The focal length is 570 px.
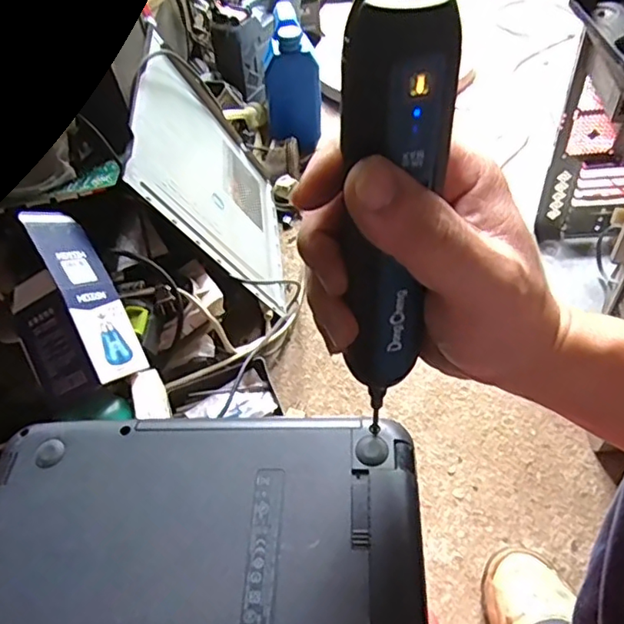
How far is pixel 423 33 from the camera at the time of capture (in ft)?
0.531

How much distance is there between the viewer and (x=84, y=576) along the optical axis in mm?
272

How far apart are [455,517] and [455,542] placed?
32mm

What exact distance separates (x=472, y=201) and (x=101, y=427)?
237 mm

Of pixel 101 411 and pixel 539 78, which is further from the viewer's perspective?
pixel 539 78

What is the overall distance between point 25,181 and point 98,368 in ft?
0.754

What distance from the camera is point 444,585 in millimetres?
703

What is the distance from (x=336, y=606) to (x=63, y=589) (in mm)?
129

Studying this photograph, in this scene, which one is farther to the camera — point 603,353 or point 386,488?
point 386,488

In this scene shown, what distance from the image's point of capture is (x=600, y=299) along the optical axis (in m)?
0.927

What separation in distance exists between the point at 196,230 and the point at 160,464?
1.644 ft

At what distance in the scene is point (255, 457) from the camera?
305 mm

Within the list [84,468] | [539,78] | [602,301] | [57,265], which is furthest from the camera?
[539,78]

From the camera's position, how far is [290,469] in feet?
0.984

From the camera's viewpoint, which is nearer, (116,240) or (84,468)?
(84,468)

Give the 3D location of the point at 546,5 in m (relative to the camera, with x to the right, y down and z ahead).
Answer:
(0.510, -0.666, 1.234)

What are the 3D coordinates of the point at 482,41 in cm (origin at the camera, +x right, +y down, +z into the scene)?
(38.6, -61.4, 128.7)

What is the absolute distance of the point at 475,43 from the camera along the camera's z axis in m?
1.293

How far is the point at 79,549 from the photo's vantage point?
0.280 meters

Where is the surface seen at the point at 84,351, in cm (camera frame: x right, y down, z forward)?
(-23.5, 4.1, 58.7)

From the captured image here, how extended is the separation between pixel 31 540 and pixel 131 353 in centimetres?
37.0

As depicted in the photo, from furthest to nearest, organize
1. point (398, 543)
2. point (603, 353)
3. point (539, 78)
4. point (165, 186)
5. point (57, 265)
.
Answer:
1. point (539, 78)
2. point (165, 186)
3. point (57, 265)
4. point (398, 543)
5. point (603, 353)

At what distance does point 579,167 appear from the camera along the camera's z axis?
884mm
